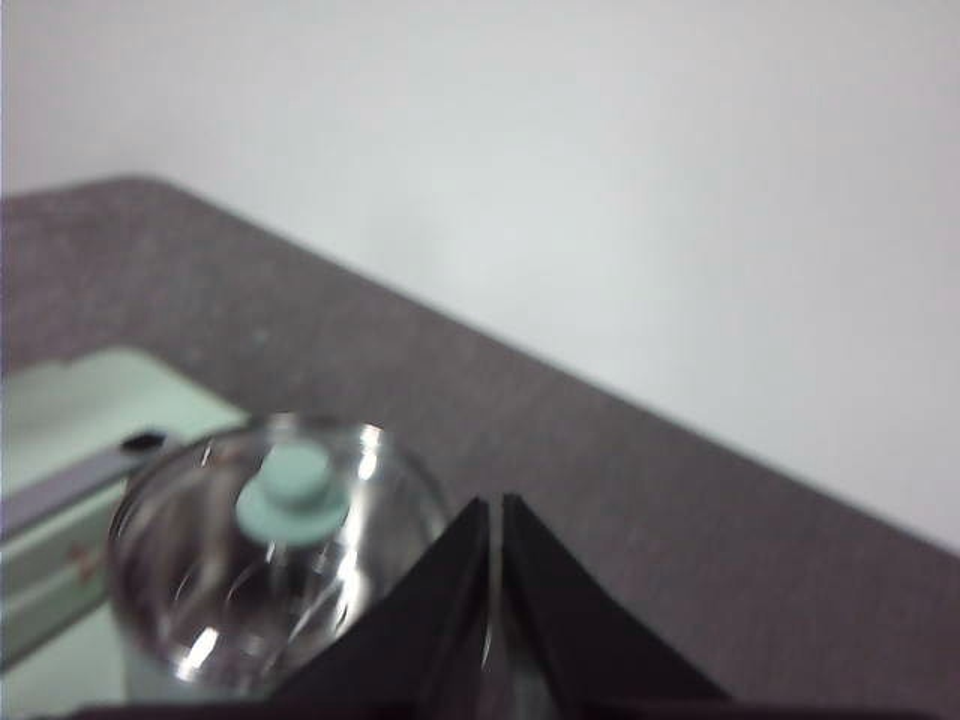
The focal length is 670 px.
(1) By how much should the gripper move forward to bring its tips level with the lid near (264,533)? I need it in cm. Just the number.
Solution: 14
(2) For a straight-on approach to the lid near (264,533), what lateral and vertical repositioning does the gripper need first? I need it in cm.
Solution: left by 10, then down by 10
